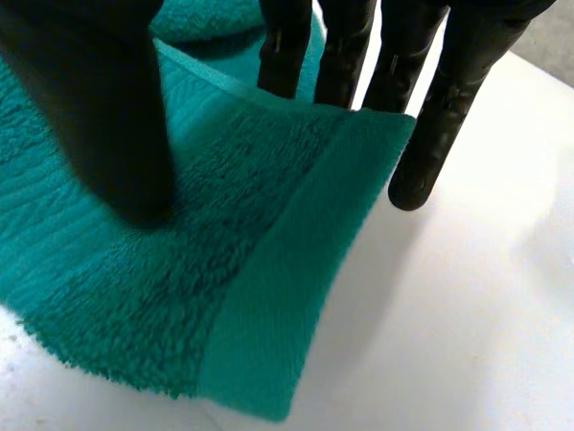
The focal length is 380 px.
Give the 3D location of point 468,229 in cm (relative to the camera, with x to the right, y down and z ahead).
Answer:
(8.6, 0.7, 18.0)

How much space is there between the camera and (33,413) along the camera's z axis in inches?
3.38

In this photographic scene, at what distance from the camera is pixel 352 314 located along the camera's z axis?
0.420 ft

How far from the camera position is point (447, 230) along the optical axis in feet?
0.572

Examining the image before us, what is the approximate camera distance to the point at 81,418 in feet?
0.288

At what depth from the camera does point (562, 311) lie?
0.161m

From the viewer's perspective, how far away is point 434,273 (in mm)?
153

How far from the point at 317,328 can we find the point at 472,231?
0.336 ft

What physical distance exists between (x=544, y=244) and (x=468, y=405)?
4.48 inches

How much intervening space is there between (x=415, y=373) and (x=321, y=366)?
3.2 centimetres

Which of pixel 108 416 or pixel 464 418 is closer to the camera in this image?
pixel 108 416

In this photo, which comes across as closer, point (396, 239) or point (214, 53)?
point (396, 239)

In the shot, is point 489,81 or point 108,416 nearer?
point 108,416

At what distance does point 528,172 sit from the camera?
9.51 inches

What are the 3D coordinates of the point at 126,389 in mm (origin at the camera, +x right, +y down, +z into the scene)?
(-40, 44, 94)

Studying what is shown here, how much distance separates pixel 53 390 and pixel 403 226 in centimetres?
13.7

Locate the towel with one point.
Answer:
[221,225]

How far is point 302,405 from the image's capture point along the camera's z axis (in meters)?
0.104
